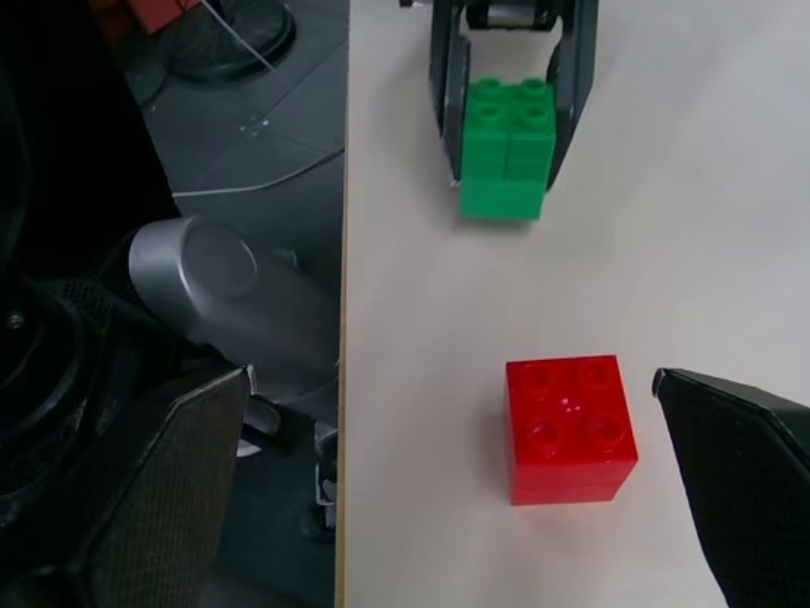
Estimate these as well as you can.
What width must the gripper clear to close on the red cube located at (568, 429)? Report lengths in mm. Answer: 31 mm.
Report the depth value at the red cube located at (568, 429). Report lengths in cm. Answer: 14.8 cm.
